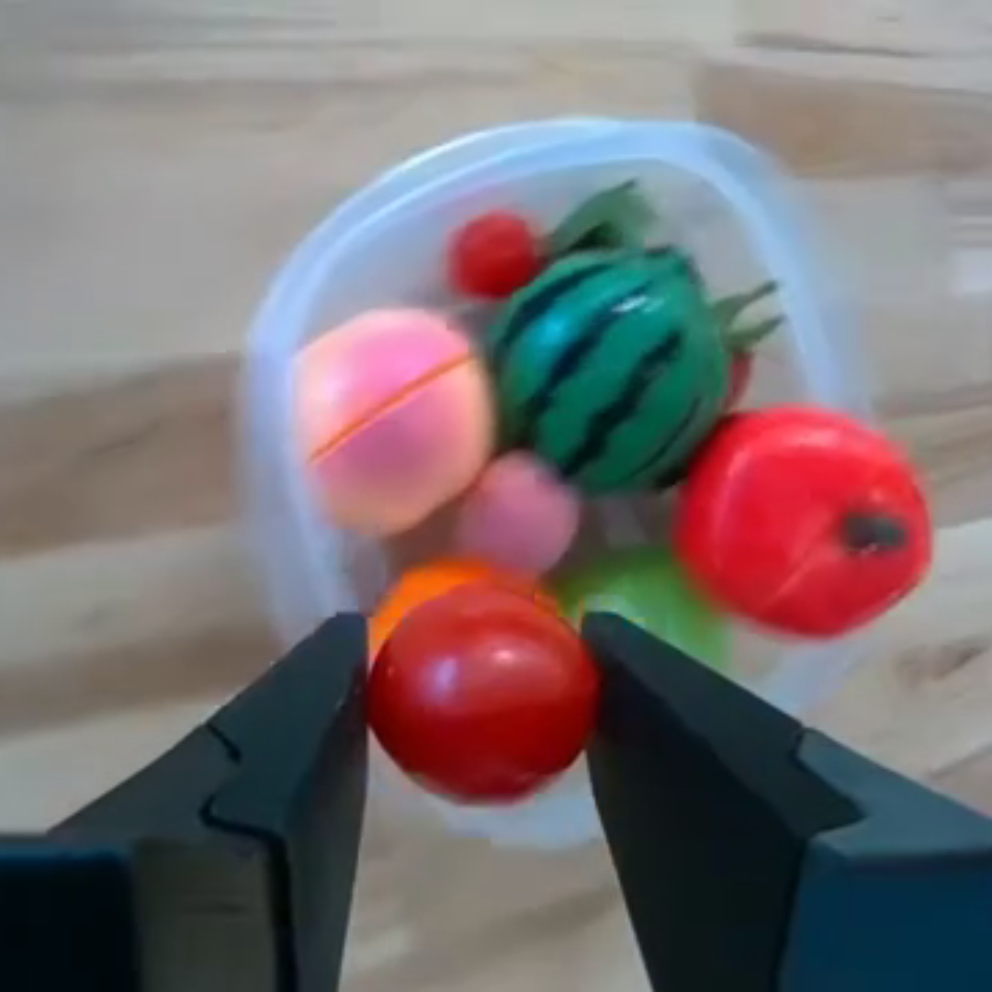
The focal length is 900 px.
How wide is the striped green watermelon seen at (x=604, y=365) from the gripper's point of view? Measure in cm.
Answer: around 5.8cm
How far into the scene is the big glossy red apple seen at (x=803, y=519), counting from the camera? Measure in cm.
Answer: around 20.3cm
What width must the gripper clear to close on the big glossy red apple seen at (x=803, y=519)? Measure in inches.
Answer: around 2.3in
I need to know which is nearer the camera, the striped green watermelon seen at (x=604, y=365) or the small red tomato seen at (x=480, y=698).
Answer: the small red tomato
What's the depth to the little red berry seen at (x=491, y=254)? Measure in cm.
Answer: around 23.9cm
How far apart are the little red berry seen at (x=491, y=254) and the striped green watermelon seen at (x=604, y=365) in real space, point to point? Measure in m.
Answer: around 0.052m
